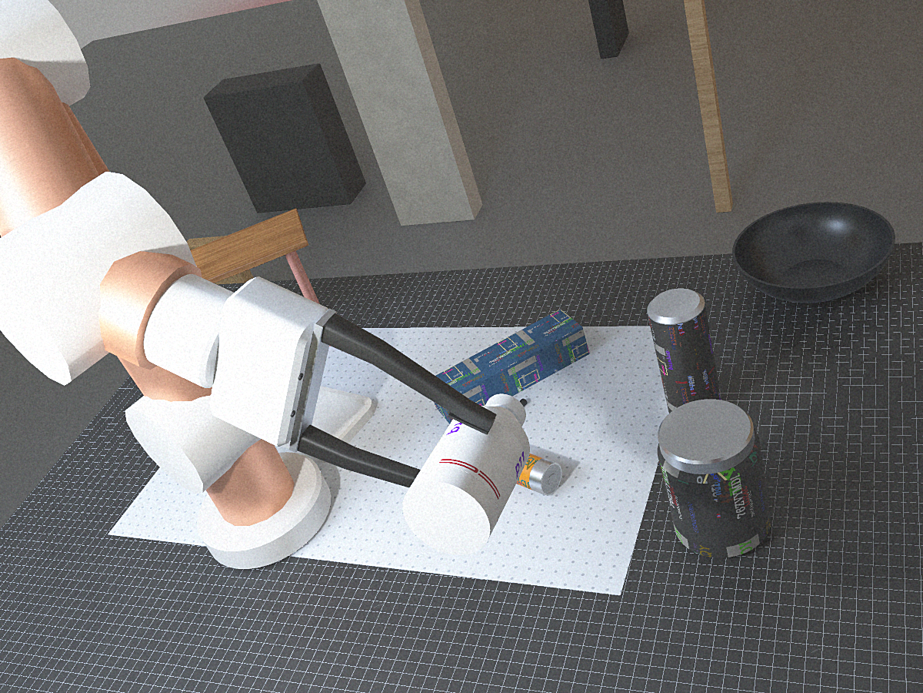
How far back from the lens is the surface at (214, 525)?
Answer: 39.1 in
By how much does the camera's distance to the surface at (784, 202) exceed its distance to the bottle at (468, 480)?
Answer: 81.9 in
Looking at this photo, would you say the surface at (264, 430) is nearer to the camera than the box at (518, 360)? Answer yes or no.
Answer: yes
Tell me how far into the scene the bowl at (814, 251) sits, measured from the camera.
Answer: 44.1 in
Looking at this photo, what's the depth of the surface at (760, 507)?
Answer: 31.6 in
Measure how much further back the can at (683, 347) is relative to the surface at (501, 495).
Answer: 11.4 in
